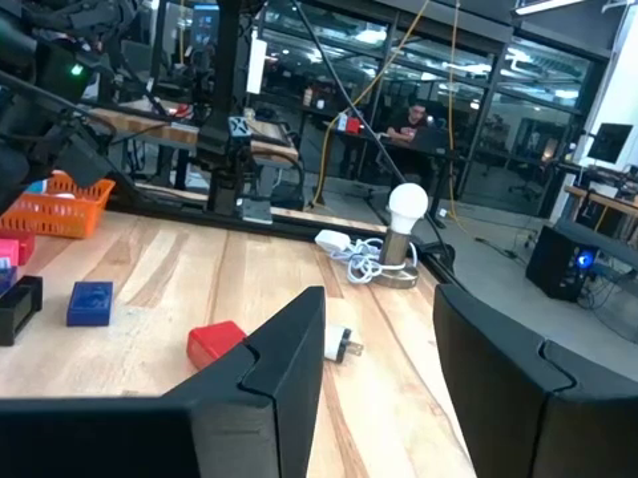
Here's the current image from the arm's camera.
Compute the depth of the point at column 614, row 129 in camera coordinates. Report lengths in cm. 335.9 cm
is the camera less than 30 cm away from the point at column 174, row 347 no
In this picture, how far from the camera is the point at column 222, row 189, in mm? 729 mm
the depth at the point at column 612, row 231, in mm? 3328 mm
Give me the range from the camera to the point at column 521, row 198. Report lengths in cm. 478.0 cm
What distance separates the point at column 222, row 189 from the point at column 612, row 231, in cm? 362.0 cm
